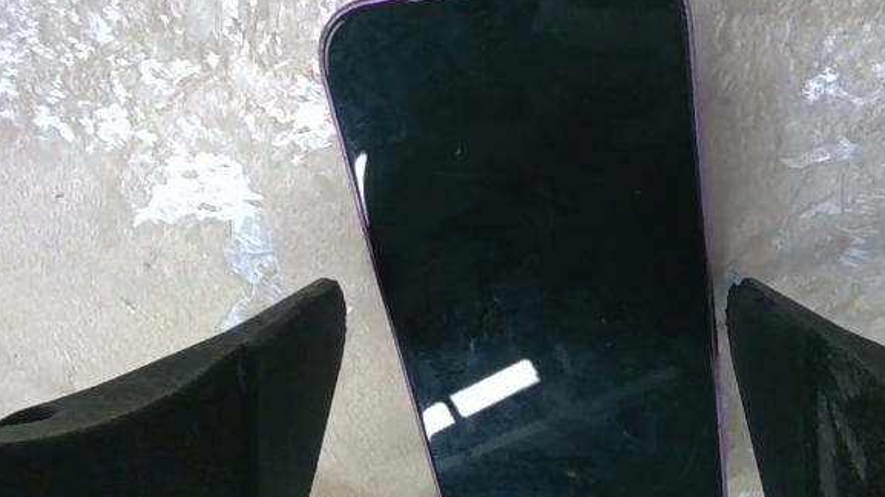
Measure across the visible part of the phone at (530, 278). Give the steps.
True span ~ 7.0 cm
Edges: (380, 291), (709, 263)
Span in the image = sqrt((709 - 380)**2 + (291 - 263)**2) = 330 px
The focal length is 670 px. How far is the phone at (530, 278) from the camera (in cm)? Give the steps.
Distance = focal length * true span / span in the image = 670 * 7.0 / 330 = 14.2 cm
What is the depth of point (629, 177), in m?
0.132
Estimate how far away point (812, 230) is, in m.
0.147
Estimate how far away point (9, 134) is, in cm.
15.0
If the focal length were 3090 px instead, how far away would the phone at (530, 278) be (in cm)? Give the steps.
Distance = focal length * true span / span in the image = 3090 * 7.0 / 330 = 65.5 cm
